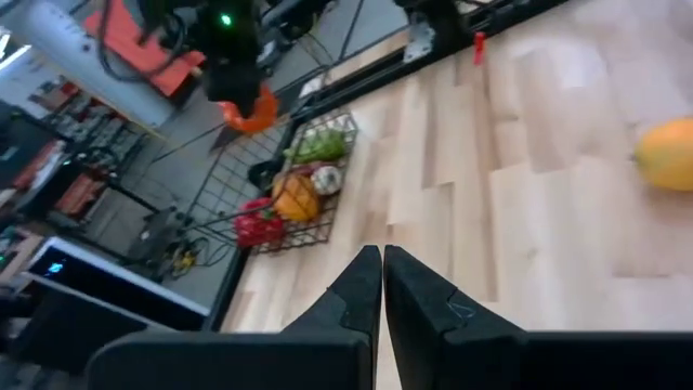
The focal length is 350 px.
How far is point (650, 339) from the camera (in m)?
0.035
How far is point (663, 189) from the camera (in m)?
0.286
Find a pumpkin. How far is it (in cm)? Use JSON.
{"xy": [663, 157], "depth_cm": 25.6}
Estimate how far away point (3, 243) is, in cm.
235.2
